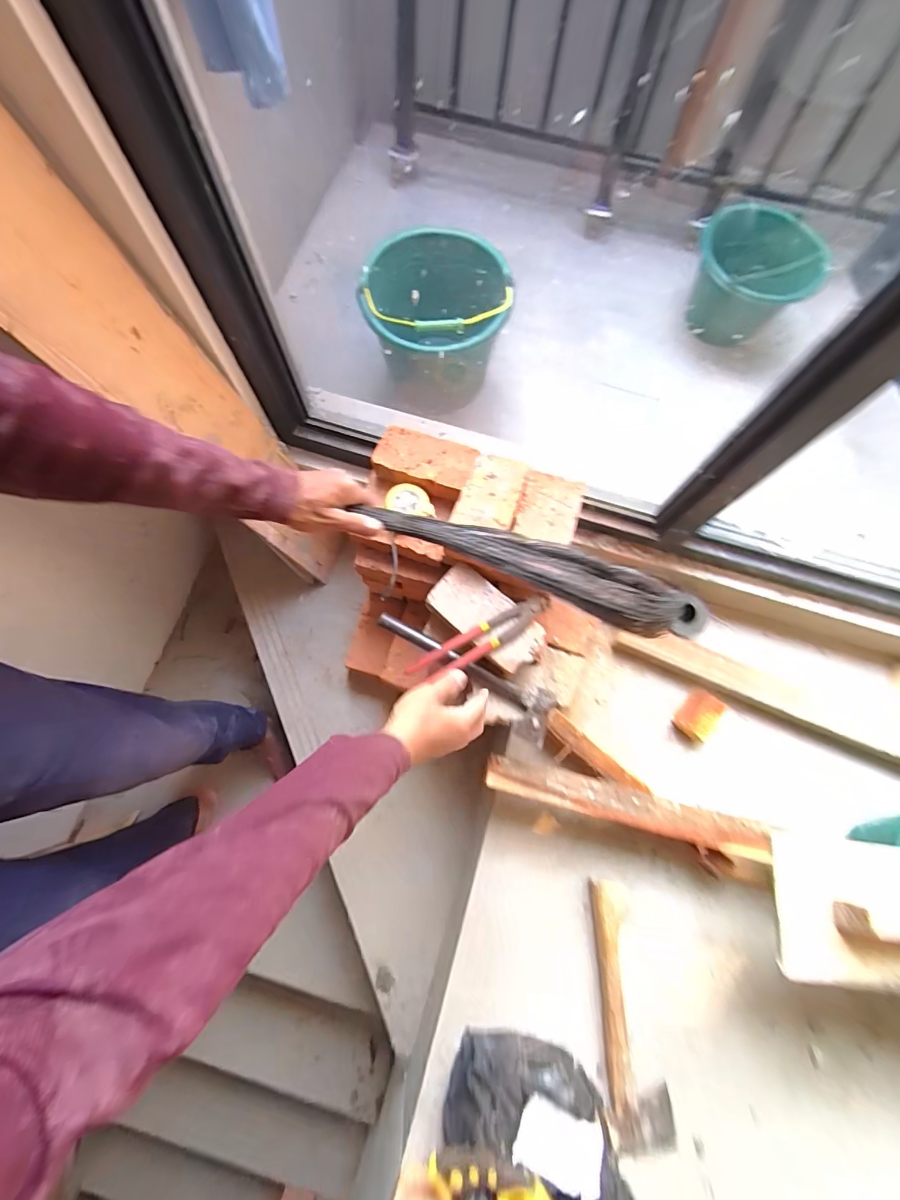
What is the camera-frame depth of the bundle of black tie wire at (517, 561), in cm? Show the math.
Edges: (377, 506), (689, 637)
Actual span across the view ≈ 34.7 cm
Apparent span = √((689 − 377)² + (637 − 506)²) = 338 px
Focal length ≈ 460 px
Distance from the camera = focal length × actual span ÷ apparent span = 460 × 34.7 ÷ 338 = 47.2 cm
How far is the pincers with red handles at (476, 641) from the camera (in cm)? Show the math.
Edges: (413, 674), (539, 600)
Actual span across the view ≈ 20.1 cm
Apparent span = √((539 − 413)² + (674 − 600)²) = 146 px
Distance from the camera = focal length × actual span ÷ apparent span = 460 × 20.1 ÷ 146 = 63.3 cm
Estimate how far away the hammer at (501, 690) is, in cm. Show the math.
Edges: (378, 624), (546, 718)
Actual span across the view ≈ 27.5 cm
Apparent span = √((546 − 378)² + (718 − 624)²) = 193 px
Distance from the camera = focal length × actual span ÷ apparent span = 460 × 27.5 ÷ 193 = 65.5 cm
